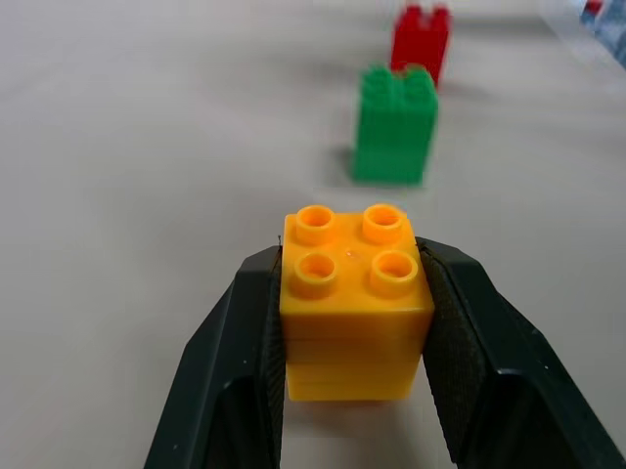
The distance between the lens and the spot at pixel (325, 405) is 94mm.
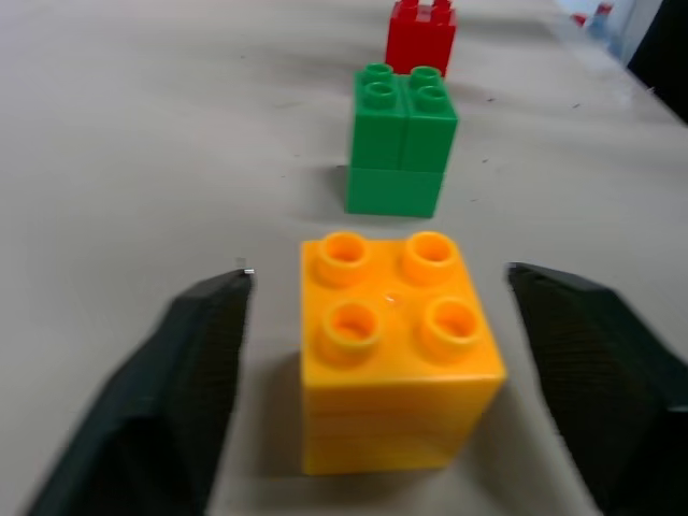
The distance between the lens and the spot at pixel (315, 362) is 68mm.
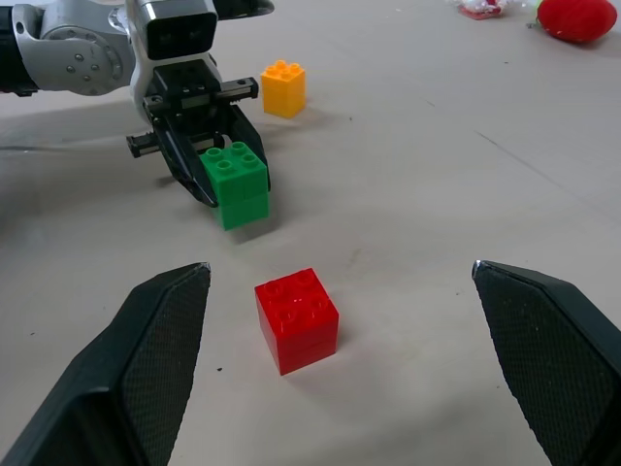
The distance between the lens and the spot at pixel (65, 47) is 255mm.
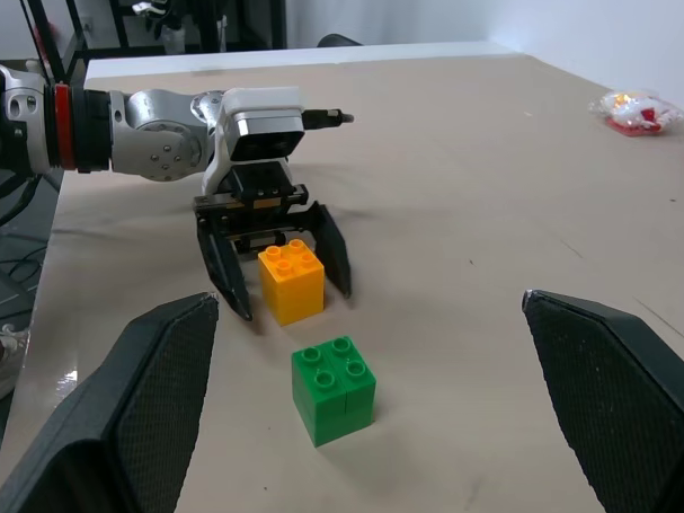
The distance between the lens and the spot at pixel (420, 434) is 224mm.
